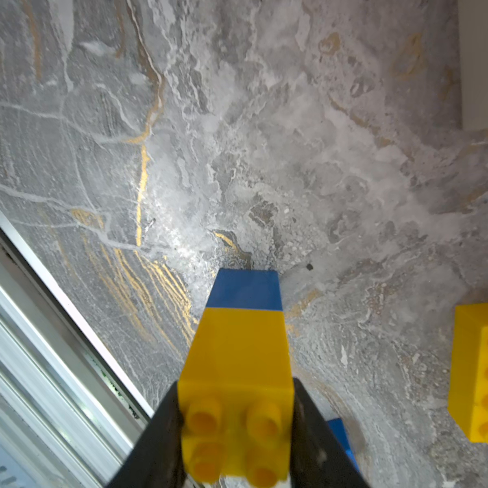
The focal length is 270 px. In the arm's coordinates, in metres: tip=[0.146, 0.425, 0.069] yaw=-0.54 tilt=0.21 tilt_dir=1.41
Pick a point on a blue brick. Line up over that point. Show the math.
Blue brick: pixel (244, 288)
Going straight down, the gripper lands at: (240, 396)
Error right in the picture ≈ -0.002 m
Error up in the picture ≈ 0.020 m
Picture right, in the arm's axes = (cos(yaw), sin(yaw)) = (cos(-0.54), sin(-0.54)) = (0.858, -0.514)
Picture up, in the arm's axes = (-sin(yaw), cos(yaw)) = (0.514, 0.858)
Move = error right · picture right + error up · picture up = -0.002 · (0.858, -0.514) + 0.020 · (0.514, 0.858) = (0.009, 0.018) m
Target = tip + move = (0.146, 0.425) + (0.009, 0.018) = (0.155, 0.443) m
Length of the move = √(0.009² + 0.018²) = 0.02012 m
Lined up already (within 0.02 m)? 0.02012 ≥ 0.02, so no
